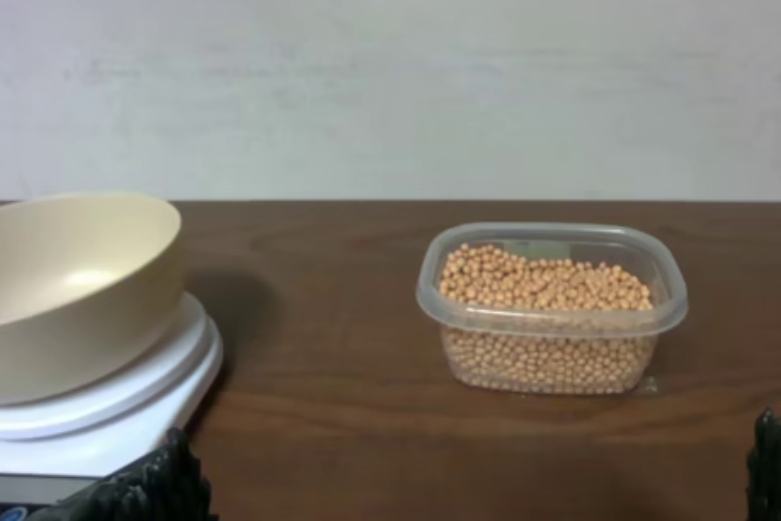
how far forward must the claw go to be level with the bowl at (53,273)
A rough figure will do. -> 11 in
What's the approach-axis offset to the scale at (12,457) from the fingertips? A rough figure will do. -> 6 in
is the gripper right of the bowl at (53,273) -> Yep
which way to nudge the arm for the scale at (12,457), left or right -> Left
